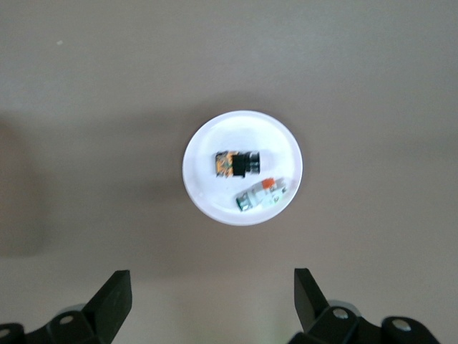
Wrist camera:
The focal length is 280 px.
Distance from the claw tips to the small white plate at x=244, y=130 is estimated at 29.0 centimeters.
